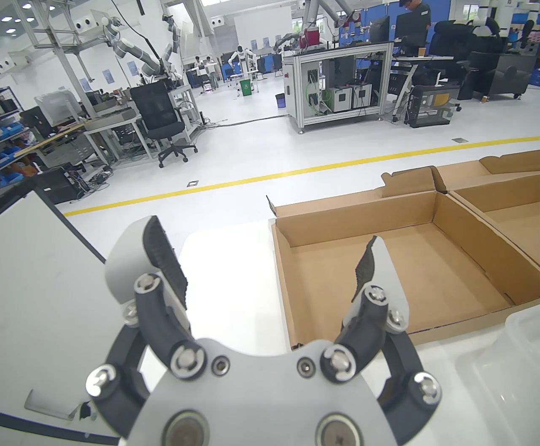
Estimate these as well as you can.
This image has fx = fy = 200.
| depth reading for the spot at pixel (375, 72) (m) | 2.67 |
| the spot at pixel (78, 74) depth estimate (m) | 3.49 |
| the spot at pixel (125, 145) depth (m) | 3.71 |
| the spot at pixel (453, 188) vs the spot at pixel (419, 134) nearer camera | spot at pixel (453, 188) |
